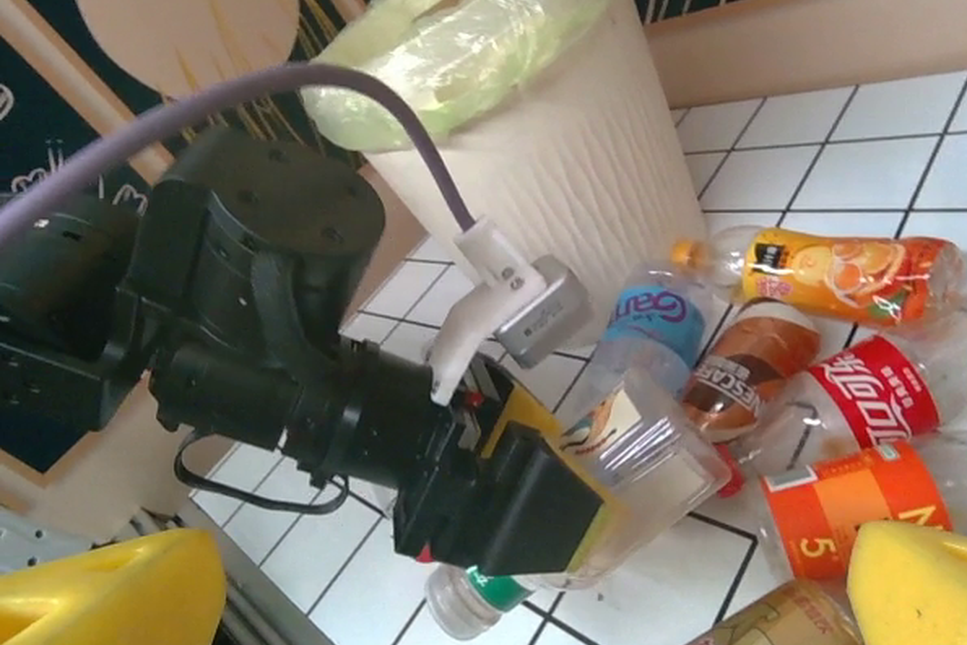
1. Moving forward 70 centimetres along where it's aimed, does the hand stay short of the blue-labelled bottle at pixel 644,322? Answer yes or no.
No.
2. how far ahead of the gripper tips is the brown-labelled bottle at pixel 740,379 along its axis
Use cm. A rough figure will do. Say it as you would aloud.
Twenty-eight centimetres.
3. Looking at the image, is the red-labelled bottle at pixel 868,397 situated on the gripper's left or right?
Right.
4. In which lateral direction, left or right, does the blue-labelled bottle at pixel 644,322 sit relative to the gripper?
Right.
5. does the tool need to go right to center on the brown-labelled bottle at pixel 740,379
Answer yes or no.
Yes.
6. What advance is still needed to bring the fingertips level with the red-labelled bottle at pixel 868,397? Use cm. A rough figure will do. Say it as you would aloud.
Twenty-two centimetres.
